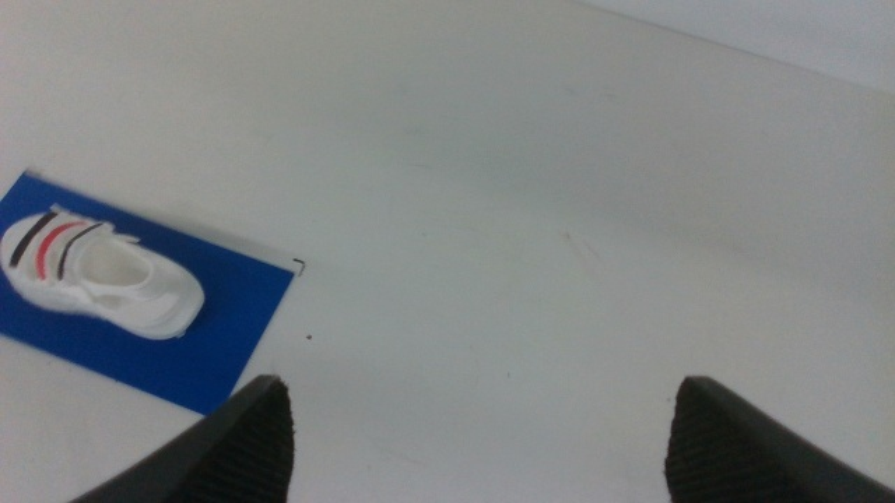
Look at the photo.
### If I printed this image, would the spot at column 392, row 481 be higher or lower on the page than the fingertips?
lower

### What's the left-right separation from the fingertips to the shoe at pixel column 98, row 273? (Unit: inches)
8in left

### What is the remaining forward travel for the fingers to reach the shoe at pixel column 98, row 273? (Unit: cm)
24cm

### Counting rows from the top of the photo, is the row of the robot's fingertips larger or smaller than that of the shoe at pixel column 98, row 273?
larger

